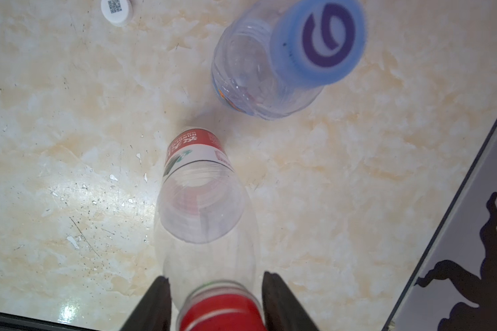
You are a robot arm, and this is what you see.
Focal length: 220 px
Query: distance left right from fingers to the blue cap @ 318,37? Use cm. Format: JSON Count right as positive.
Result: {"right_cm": 3.7}
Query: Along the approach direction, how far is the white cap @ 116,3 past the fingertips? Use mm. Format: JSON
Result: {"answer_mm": 213}
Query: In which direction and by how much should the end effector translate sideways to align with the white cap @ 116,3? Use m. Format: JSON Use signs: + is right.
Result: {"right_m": -0.107}
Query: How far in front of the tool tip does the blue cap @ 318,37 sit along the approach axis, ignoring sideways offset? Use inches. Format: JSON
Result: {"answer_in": 1.2}
